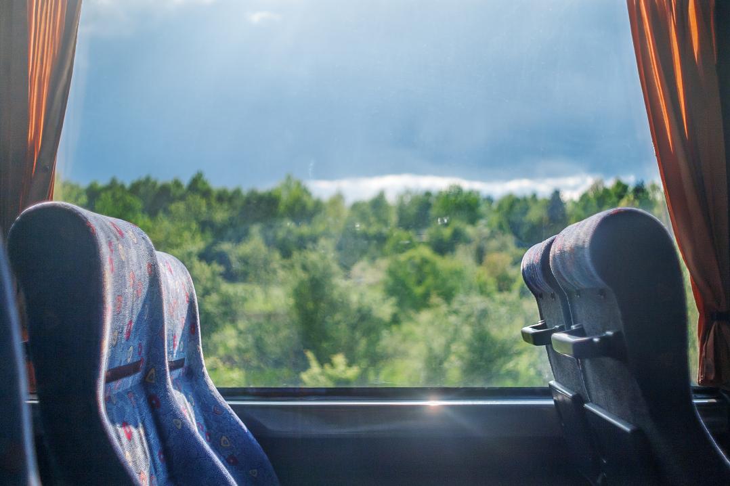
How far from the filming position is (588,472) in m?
1.38

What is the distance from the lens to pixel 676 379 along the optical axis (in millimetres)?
956

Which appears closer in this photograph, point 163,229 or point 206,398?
point 206,398

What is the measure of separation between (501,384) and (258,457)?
37.0 inches

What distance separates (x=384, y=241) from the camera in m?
2.03

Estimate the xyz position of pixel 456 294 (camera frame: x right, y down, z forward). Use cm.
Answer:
(33, 18, 201)

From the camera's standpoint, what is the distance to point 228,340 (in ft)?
6.70

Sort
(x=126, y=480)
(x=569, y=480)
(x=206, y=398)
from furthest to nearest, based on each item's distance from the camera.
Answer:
(x=569, y=480) > (x=206, y=398) > (x=126, y=480)

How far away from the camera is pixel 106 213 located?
81.4 inches

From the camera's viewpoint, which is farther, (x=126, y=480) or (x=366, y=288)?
(x=366, y=288)

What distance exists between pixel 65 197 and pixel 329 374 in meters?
1.17

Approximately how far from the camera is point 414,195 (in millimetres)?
2018

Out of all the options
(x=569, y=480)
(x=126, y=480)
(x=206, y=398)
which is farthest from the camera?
(x=569, y=480)

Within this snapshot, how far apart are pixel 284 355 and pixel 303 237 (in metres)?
0.42

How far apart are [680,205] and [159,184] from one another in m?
1.83

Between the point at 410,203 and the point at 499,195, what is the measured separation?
1.04 feet

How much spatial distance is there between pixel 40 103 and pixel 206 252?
32.4 inches

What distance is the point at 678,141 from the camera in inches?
76.4

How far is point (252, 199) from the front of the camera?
2.05m

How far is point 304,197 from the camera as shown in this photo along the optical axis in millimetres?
2039

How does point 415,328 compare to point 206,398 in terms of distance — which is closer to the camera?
point 206,398

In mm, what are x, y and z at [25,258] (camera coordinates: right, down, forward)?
(-522, 23, 874)

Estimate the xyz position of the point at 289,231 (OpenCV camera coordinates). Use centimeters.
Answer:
(-27, -4, 204)
